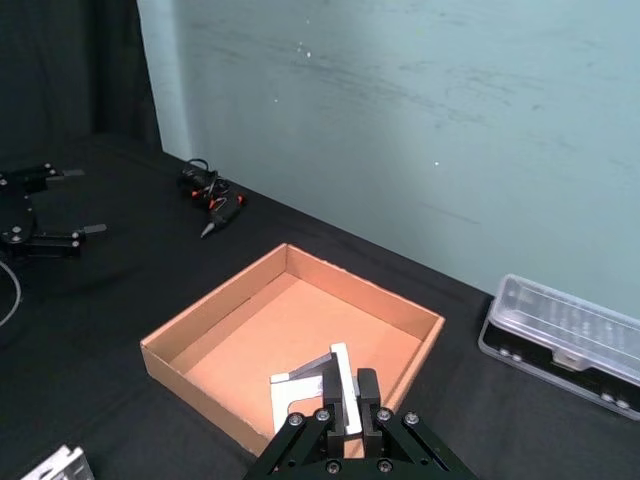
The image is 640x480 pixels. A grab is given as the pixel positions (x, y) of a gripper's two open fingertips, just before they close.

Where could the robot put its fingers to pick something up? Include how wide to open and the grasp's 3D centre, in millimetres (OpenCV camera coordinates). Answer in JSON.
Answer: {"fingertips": [[384, 378], [430, 391]], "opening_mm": 42, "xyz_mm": [80, 131, 357]}

